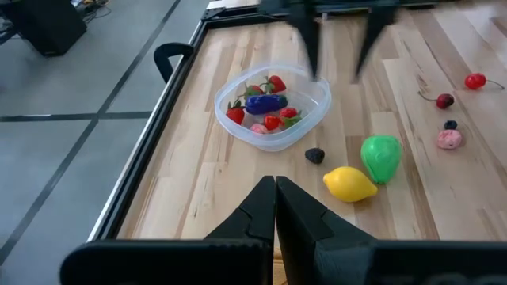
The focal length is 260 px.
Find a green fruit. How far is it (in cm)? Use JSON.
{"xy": [381, 150], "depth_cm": 31.8}
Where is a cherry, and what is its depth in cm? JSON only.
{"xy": [476, 80], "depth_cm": 41.2}
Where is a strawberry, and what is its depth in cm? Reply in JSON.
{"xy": [234, 113], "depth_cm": 45.5}
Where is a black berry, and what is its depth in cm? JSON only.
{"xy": [314, 154], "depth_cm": 37.5}
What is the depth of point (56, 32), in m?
3.031
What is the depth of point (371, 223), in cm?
31.4
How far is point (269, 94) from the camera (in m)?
0.487
